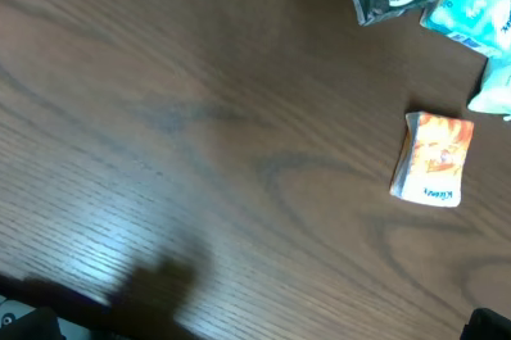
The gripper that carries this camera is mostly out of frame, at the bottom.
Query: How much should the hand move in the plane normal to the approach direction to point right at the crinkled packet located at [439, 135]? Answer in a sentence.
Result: To line the gripper up with the crinkled packet located at [439, 135] in its own frame, it should move 14.7 cm right and 3.8 cm down.
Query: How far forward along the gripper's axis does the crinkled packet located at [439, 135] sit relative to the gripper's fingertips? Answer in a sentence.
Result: The axial distance from the jaws to the crinkled packet located at [439, 135] is 25.0 cm.
